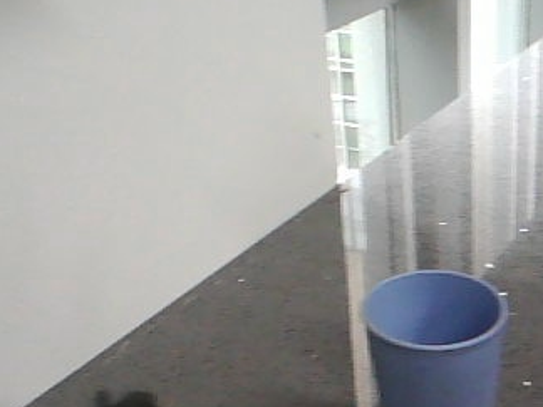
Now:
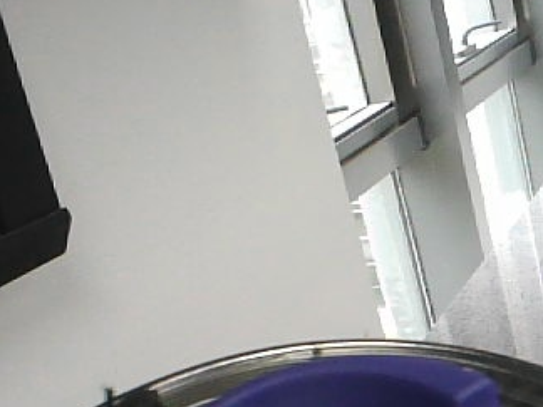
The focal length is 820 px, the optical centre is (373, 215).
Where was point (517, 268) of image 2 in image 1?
[480, 115]
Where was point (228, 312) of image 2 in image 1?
[181, 70]
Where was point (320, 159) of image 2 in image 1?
out of view
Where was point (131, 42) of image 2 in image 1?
out of view
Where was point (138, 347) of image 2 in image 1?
[84, 73]
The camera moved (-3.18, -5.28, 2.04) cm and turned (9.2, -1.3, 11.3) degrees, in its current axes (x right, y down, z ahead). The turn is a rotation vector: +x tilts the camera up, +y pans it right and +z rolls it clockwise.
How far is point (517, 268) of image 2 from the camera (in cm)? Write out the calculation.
Match in image 1: (480, 115)
Lens distortion: small
With the camera's turn undone = (480, 115) rotated by (-9.2, 1.3, -11.3) degrees = (489, 226)
Parallax in y = 226 - 268 = -42 px
Pixels from centre = 226 - 215 = 11 px
Depth = (focal length * move down - pixels from centre * move ahead) / parallax = (820 * (-5.28) - 11 * 2.04) / (-42) = (-4329.6 - 22.44) / (-42) = -4352.04 / (-42) = 103.6 cm
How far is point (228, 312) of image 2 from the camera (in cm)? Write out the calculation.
Match in image 1: (181, 70)
Lens distortion: small
With the camera's turn undone = (181, 70) rotated by (-9.2, 1.3, -11.3) degrees = (191, 240)
Parallax in y = 240 - 312 = -72 px
Pixels from centre = 240 - 215 = 25 px
Depth = (focal length * move down - pixels from centre * move ahead) / parallax = (820 * (-5.28) - 25 * 2.04) / (-72) = (-4329.6 - 51) / (-72) = -4380.6 / (-72) = 60.8 cm
